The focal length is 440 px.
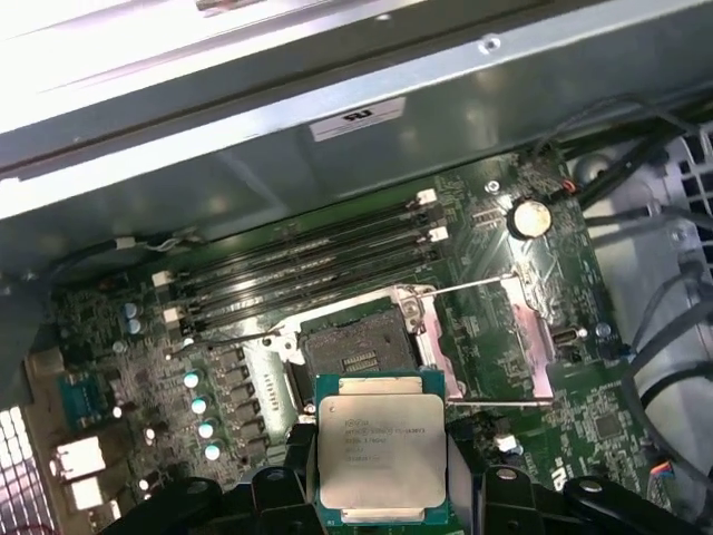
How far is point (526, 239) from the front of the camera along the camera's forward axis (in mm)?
246

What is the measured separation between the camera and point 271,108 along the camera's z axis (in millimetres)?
100

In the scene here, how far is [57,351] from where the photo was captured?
0.226m

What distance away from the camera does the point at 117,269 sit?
245mm

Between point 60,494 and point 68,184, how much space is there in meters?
0.194

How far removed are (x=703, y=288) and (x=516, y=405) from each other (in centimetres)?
13.1

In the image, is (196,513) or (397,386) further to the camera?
(397,386)

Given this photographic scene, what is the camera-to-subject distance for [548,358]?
0.243 m

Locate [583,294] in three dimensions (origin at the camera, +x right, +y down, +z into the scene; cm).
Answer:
(12.8, 1.2, 24.6)

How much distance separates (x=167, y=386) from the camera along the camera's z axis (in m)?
0.249

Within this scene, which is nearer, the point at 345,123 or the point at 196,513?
the point at 196,513

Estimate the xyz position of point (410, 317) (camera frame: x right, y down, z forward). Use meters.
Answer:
(0.031, 0.024, 0.242)

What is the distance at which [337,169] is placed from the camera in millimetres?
190

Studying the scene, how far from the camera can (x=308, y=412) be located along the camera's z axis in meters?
0.243

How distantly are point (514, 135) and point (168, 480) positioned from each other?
10.32 inches

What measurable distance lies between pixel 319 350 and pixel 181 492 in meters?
0.141

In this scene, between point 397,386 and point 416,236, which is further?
point 416,236

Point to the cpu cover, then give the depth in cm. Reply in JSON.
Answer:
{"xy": [429, 333], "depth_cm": 23.6}
